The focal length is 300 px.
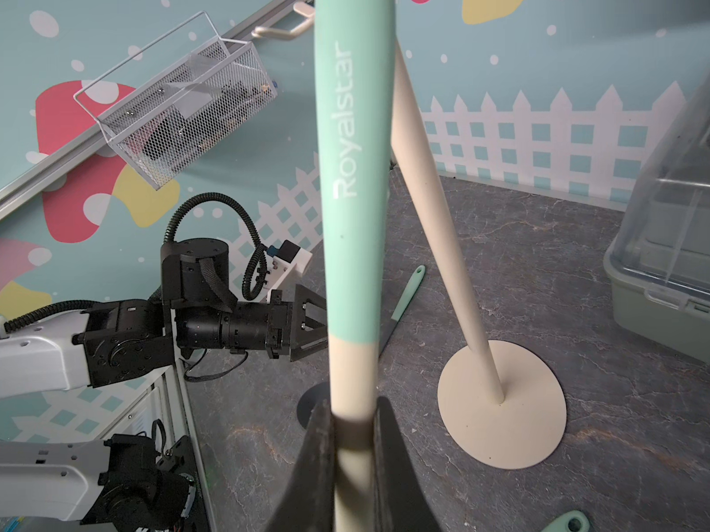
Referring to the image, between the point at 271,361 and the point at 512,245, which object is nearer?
the point at 512,245

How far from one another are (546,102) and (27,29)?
78.8 centimetres

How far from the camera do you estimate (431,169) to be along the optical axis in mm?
161

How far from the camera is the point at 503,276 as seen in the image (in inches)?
18.54

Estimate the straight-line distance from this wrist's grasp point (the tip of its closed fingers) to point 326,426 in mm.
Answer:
19

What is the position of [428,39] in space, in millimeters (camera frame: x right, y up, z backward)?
(135, 387, -534)

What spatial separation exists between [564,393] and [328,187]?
0.41 metres

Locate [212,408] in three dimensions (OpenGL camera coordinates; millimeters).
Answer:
(-272, -252, -572)

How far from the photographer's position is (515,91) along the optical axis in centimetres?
48.5

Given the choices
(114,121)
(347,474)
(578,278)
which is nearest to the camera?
(347,474)

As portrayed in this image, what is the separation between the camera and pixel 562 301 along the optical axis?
40.8 centimetres

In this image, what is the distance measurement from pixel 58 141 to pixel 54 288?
0.25 metres

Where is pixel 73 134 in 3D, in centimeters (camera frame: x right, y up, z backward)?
(-46.9, 20.5, -48.4)

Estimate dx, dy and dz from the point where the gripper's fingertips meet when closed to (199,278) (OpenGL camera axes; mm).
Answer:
(-171, 36, -230)

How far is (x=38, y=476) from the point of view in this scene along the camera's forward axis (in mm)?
319

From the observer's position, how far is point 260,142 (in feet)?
2.18

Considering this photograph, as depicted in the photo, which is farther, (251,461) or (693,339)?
(251,461)

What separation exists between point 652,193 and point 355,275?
29.8cm

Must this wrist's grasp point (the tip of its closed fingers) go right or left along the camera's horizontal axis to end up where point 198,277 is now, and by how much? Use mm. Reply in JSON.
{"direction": "left", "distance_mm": 172}

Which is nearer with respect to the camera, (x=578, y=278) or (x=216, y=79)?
(x=578, y=278)

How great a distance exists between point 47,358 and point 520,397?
492mm

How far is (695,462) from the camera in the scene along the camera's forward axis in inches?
10.82

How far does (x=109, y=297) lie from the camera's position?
59.5cm

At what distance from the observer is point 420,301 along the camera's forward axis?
511 millimetres

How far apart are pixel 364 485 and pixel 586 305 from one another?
42.7 centimetres

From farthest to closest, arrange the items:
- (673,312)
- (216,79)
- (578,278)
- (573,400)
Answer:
(216,79), (578,278), (573,400), (673,312)

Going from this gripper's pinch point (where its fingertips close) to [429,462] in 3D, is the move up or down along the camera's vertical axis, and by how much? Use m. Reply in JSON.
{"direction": "down", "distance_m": 0.171}
